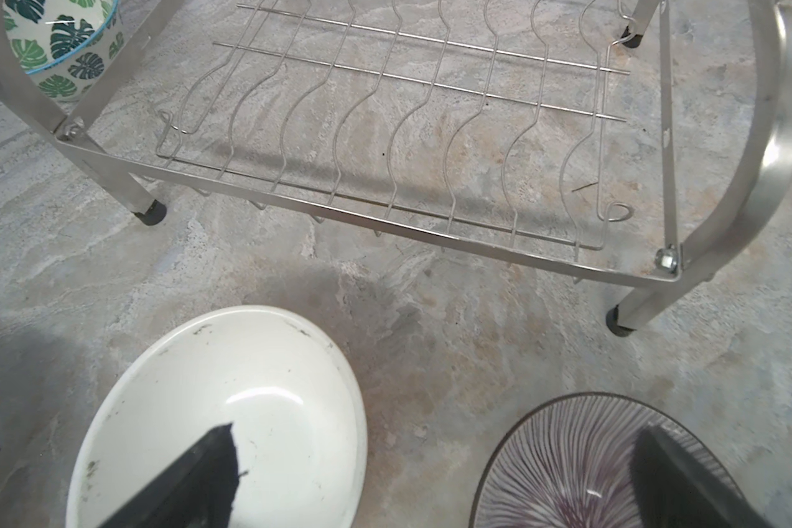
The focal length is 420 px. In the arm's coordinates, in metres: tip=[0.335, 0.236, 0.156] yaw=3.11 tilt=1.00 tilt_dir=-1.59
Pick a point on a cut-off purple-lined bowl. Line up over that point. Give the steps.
Cut-off purple-lined bowl: pixel (555, 504)
Where the gripper would land: (434, 462)
Gap right in the picture ≈ 0.060 m
Gap up in the picture ≈ -0.017 m
Picture right, in the arm's axes = (cos(yaw), sin(yaw)) = (cos(3.11), sin(3.11)) = (-1.000, 0.032)
Picture up, in the arm's axes = (-sin(yaw), cos(yaw)) = (-0.032, -1.000)
Move = gap right × picture right + gap up × picture up = 0.060 × (-1.000, 0.032) + (-0.017) × (-0.032, -1.000) = (-0.059, 0.019) m
New position = tip + move = (0.335, 0.236) + (-0.059, 0.019) = (0.276, 0.255) m
Length of the move = √((-0.059)² + 0.019²) = 0.062 m
Lined up to begin with (within 0.02 m)? 0.062 ≥ 0.02, so no
